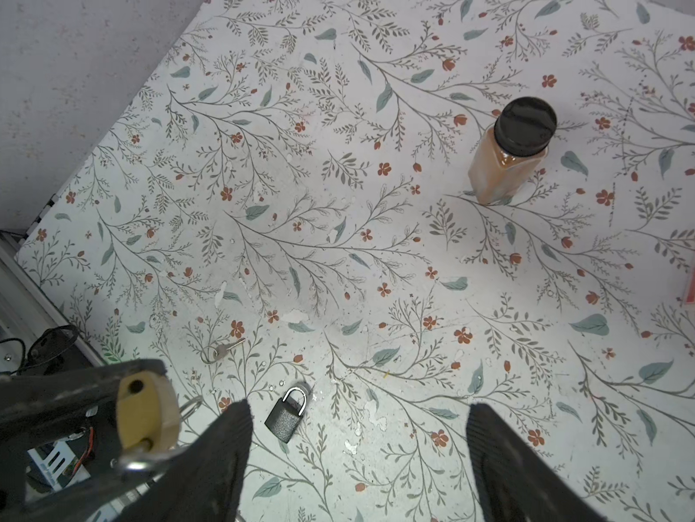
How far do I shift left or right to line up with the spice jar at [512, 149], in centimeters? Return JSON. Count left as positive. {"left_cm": -12.4}
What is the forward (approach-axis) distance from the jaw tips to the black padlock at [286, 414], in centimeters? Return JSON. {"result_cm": 14.0}
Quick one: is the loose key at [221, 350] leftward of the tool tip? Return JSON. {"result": true}
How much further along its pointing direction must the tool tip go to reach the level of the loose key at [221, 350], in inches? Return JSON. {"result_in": 7.7}
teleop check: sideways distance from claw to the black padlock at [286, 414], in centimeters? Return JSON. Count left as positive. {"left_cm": 7.5}
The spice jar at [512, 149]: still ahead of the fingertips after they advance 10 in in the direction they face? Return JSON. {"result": false}
